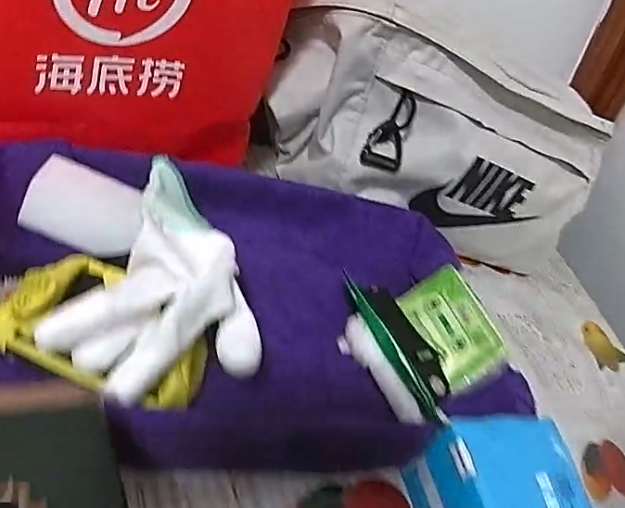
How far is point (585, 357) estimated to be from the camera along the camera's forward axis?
49.6 cm

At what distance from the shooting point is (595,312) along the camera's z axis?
0.58m

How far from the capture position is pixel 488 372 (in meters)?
0.35

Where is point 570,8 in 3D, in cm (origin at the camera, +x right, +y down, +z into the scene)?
(33.9, -31.7, 62.3)

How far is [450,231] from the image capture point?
0.48 meters

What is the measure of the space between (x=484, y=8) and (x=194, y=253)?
48.2cm

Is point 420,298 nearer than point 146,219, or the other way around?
point 146,219

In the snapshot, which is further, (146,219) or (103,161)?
(103,161)

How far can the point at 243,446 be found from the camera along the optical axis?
25.0 centimetres

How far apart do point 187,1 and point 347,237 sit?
8.20 inches

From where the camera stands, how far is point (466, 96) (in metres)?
0.43

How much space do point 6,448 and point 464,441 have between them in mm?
208

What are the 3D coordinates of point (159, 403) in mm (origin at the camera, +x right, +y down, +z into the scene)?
(-70, 68, 248)

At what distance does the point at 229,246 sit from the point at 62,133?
15.6cm

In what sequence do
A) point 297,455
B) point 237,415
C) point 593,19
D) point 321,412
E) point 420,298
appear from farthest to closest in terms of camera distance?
1. point 593,19
2. point 420,298
3. point 321,412
4. point 297,455
5. point 237,415

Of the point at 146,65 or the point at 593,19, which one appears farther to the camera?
the point at 593,19

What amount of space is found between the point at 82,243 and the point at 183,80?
5.26 inches

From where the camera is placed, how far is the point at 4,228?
28.9cm

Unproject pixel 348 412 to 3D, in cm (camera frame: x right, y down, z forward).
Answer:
(2.2, 8.8, 31.6)

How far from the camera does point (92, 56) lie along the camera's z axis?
0.33 m

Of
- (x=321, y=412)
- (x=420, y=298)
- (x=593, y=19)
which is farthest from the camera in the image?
(x=593, y=19)

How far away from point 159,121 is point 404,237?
206 mm

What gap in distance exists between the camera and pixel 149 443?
23.0cm
